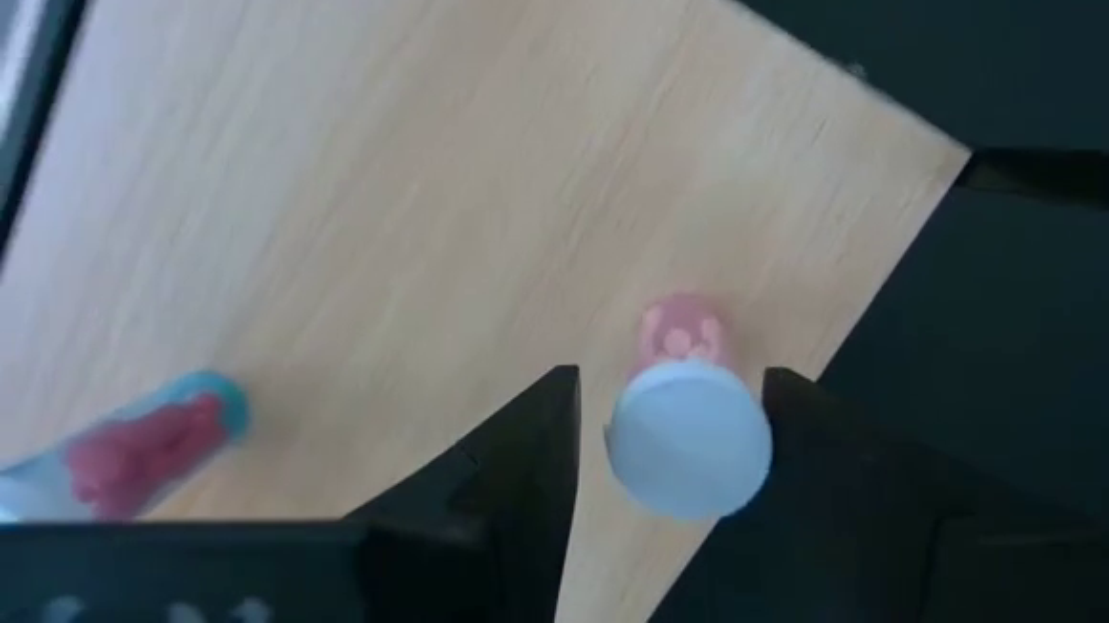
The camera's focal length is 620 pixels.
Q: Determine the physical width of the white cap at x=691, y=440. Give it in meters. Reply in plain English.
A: I'd say 0.026 m.
